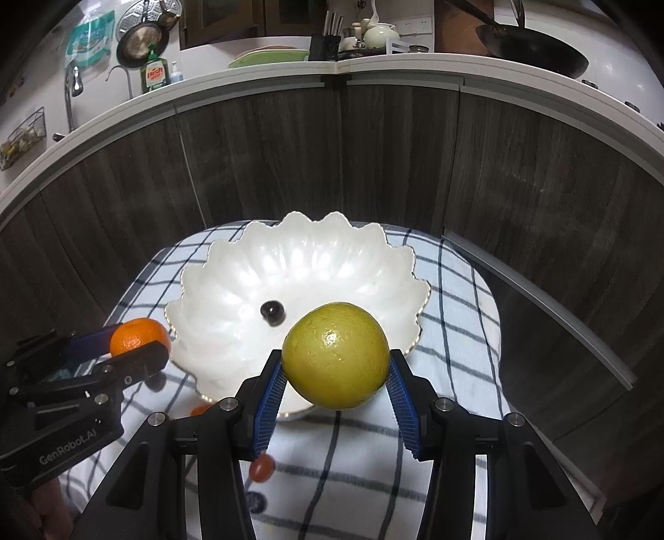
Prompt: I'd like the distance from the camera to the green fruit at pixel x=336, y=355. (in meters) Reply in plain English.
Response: The z-distance from the camera to the green fruit at pixel x=336, y=355 is 0.092 metres.

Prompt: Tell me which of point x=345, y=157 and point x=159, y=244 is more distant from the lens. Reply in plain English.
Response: Between point x=345, y=157 and point x=159, y=244, the object deeper in the scene is point x=345, y=157.

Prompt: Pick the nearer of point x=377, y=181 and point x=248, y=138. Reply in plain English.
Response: In the depth comparison of point x=377, y=181 and point x=248, y=138, the closer one is point x=248, y=138.

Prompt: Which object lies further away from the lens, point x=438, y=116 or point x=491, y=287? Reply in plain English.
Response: When point x=438, y=116 and point x=491, y=287 are compared by camera distance, the farther is point x=491, y=287.

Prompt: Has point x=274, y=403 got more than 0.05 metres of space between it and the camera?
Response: Yes.

